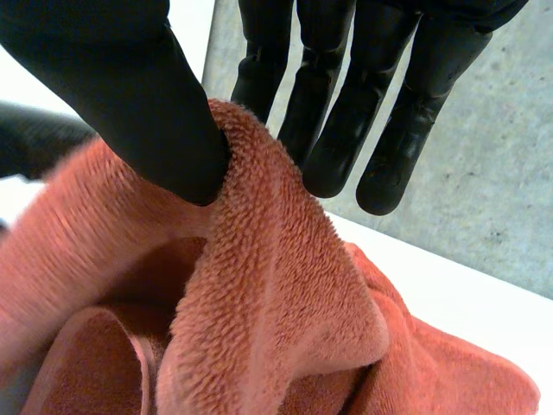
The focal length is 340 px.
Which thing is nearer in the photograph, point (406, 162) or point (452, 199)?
point (406, 162)

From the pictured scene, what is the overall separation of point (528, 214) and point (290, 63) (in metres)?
0.570

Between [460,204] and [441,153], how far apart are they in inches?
4.02

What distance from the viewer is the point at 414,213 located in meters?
0.685

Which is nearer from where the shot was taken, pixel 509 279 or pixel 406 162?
pixel 406 162

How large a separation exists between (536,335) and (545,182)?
0.271 m

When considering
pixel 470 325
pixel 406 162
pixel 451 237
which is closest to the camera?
pixel 406 162

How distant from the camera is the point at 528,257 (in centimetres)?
58.8

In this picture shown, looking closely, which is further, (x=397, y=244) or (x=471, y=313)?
(x=397, y=244)

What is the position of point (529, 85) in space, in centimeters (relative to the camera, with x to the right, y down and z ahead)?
(42.6, -19.9, 56.1)

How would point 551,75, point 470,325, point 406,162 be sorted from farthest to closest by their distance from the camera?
point 551,75, point 470,325, point 406,162

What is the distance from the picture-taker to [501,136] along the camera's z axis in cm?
59.0

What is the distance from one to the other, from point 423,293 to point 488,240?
0.243 m

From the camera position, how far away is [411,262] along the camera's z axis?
58.5 centimetres

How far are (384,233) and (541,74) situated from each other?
381mm

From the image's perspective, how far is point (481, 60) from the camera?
23.35 inches

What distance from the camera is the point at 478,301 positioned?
491 mm

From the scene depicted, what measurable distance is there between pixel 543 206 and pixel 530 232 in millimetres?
48

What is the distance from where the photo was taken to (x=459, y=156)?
629 millimetres

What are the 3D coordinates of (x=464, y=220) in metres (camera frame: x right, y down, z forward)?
(0.359, 0.031, 0.637)

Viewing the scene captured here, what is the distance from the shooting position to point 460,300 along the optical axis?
0.478 metres

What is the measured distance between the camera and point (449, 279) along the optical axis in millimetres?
551

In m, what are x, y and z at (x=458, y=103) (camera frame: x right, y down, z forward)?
(0.339, -0.186, 0.620)
